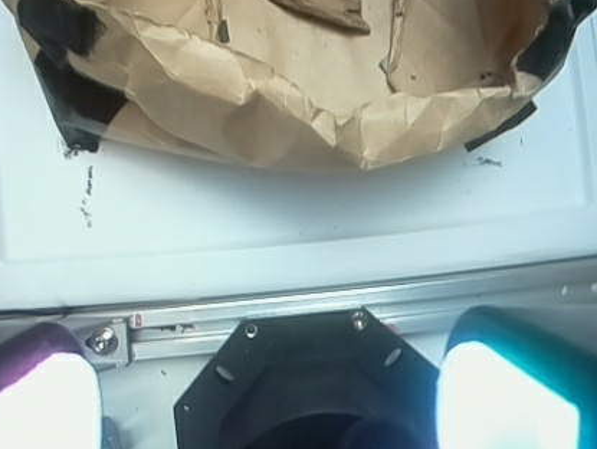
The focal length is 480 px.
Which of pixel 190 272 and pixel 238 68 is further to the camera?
pixel 190 272

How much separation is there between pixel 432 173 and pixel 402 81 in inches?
2.26

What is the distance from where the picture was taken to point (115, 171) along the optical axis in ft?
0.894

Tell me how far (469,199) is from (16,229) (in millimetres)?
271

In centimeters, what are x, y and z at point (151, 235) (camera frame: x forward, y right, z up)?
(27.5, -8.6, -0.7)

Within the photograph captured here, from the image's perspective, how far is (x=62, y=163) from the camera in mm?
270

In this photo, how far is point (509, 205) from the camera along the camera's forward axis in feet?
0.946

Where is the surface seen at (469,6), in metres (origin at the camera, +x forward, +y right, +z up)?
(0.282, 0.104, 0.131)

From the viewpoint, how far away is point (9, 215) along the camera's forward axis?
26.9 centimetres

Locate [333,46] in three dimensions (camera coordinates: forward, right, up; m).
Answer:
(0.279, 0.021, 0.106)

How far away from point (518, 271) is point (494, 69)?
12.0 centimetres

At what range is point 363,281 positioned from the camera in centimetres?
28.5

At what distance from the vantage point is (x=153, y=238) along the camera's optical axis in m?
0.276

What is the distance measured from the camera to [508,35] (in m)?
0.272

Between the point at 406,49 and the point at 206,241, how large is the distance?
0.165 meters

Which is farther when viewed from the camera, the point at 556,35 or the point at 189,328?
the point at 189,328

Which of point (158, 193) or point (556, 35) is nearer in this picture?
point (556, 35)

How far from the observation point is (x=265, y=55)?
10.88 inches

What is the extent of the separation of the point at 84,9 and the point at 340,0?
16.2cm

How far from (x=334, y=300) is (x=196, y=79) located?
0.161 m

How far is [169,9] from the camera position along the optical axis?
0.886 ft
